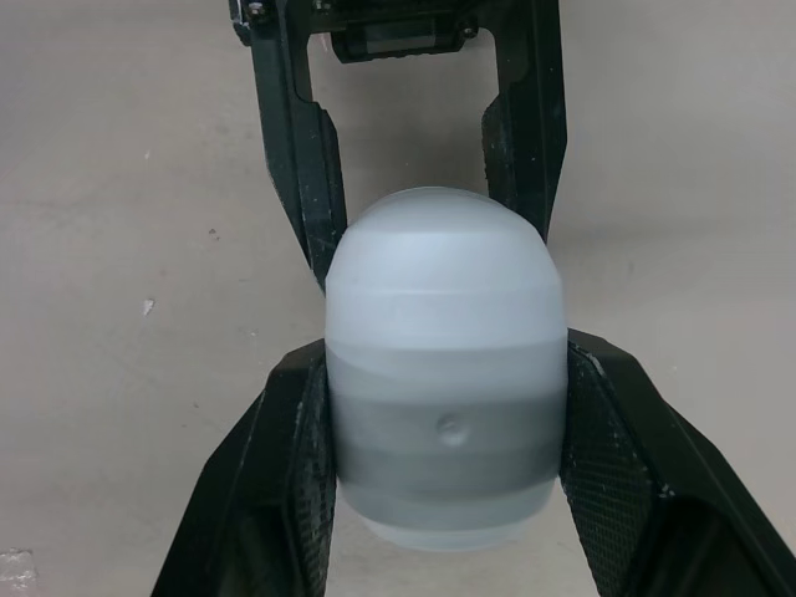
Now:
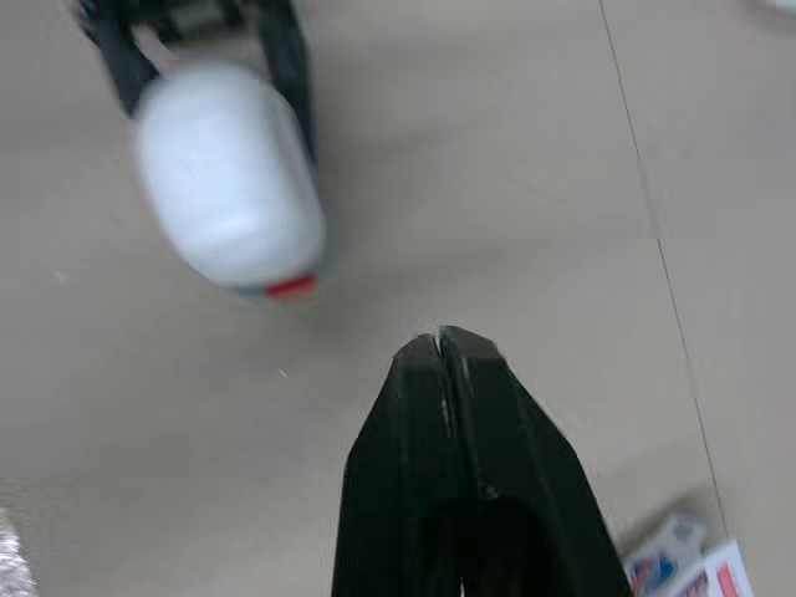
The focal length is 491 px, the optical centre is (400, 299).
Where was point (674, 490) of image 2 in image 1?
out of view
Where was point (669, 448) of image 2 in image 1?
out of view
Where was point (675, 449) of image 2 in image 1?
out of view
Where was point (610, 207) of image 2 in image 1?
out of view
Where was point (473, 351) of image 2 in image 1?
on the gripper
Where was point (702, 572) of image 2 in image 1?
out of view
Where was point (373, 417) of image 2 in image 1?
on the gripper
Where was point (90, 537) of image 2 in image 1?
out of view
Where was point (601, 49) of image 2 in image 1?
out of view
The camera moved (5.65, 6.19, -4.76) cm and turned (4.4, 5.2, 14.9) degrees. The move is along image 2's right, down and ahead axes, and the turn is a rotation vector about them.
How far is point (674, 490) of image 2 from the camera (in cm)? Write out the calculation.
Same point in image 1: out of view, so can't triangulate
Depth ~ 29.0 cm
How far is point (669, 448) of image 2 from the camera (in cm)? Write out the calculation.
Same point in image 1: out of view, so can't triangulate
Depth ~ 29.0 cm
